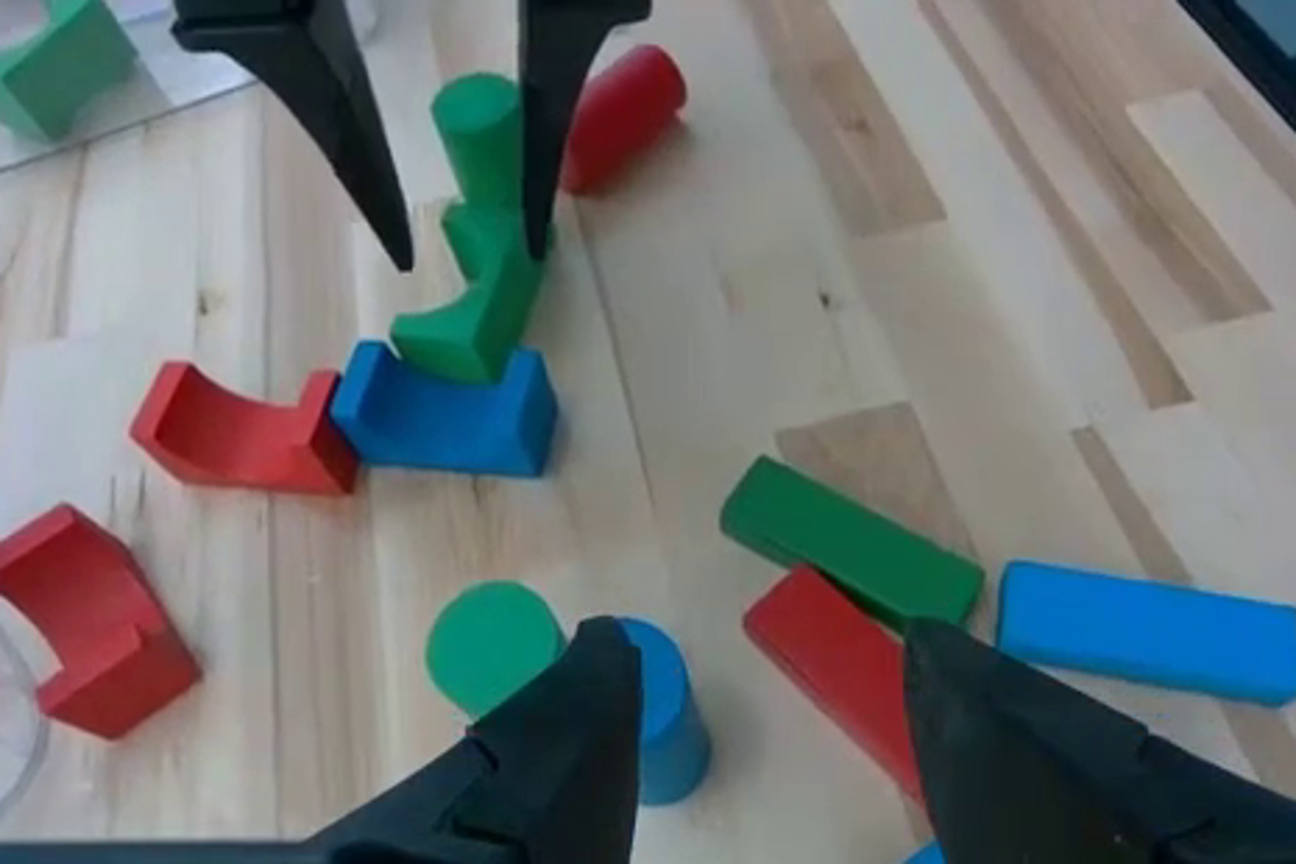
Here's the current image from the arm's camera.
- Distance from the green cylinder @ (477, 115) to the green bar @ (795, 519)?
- 16.5 centimetres
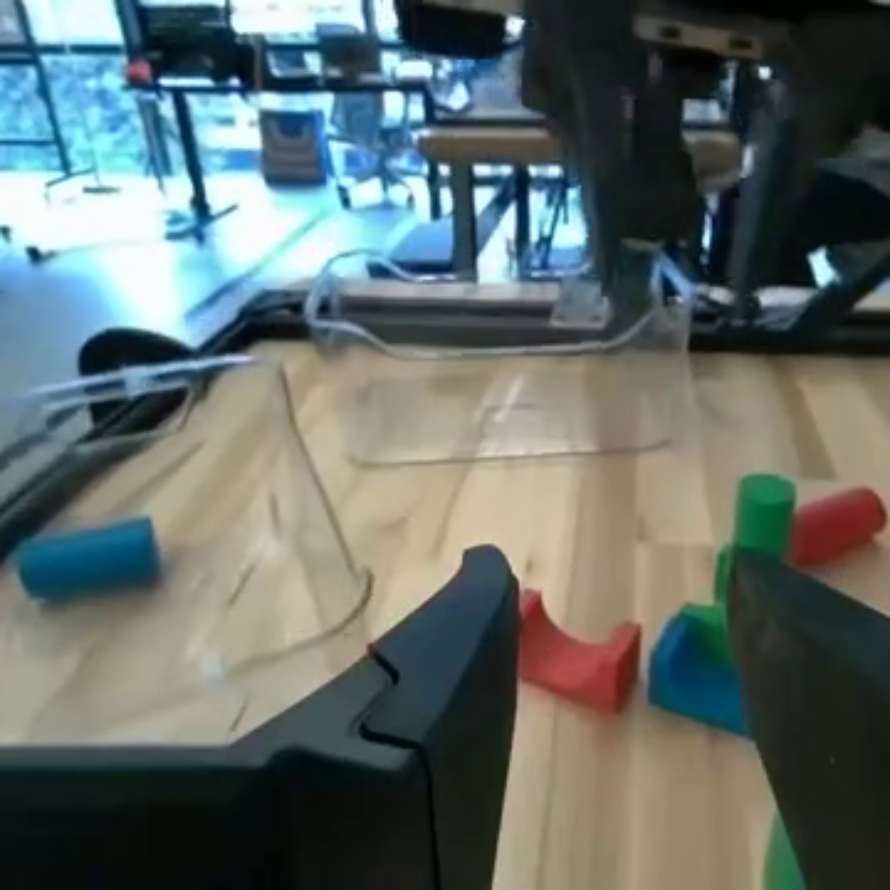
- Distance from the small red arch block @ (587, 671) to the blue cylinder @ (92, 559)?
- 26.2 centimetres
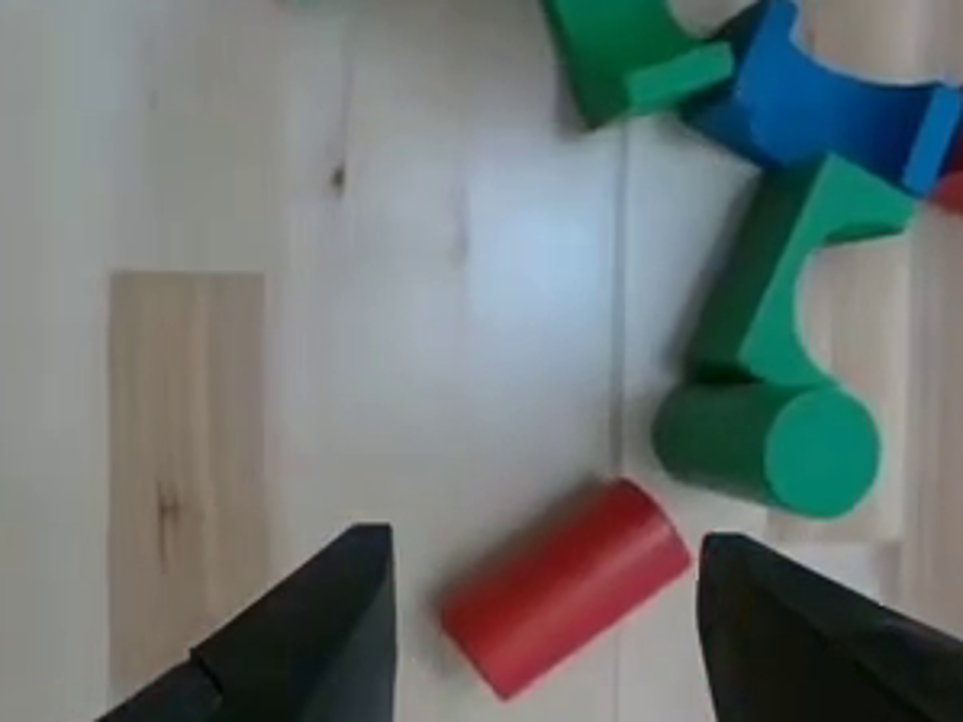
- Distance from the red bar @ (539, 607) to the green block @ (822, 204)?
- 12.3 centimetres
